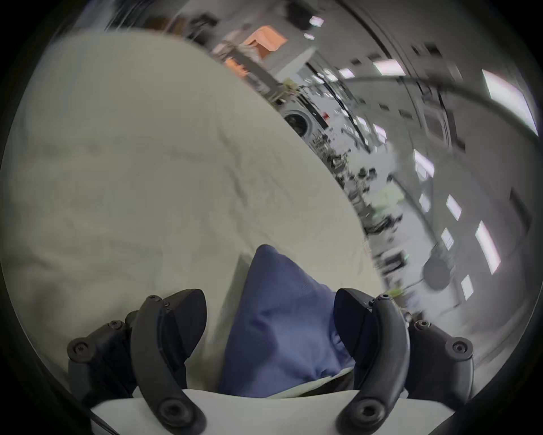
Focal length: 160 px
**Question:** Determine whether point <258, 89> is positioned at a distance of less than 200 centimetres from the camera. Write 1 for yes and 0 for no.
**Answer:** 0

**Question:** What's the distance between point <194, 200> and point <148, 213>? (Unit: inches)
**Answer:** 2.0 inches

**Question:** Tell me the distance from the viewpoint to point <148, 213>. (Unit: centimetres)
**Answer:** 10.7 centimetres

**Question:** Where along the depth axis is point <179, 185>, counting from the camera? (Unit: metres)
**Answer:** 0.143 metres

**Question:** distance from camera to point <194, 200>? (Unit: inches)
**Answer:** 5.9 inches

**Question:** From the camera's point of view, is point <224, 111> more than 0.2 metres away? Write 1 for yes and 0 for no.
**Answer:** 1

